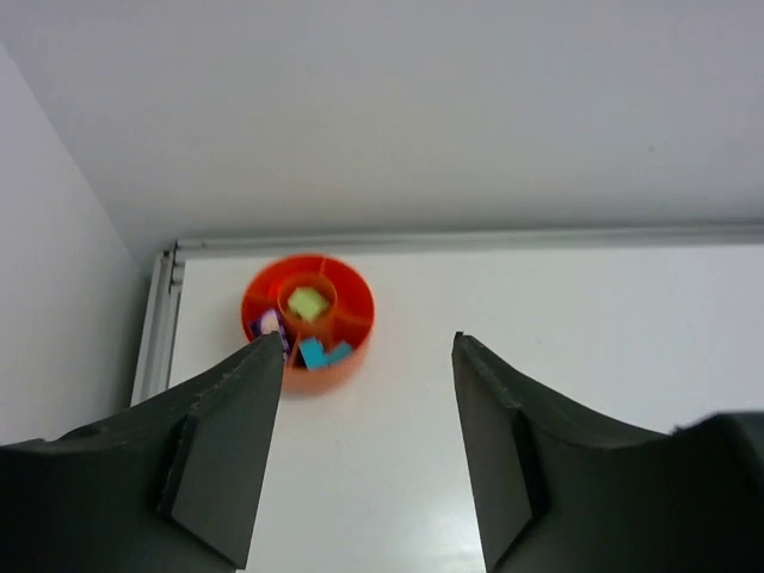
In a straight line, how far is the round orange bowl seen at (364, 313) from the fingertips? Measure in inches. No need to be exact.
Roughly 15 inches.
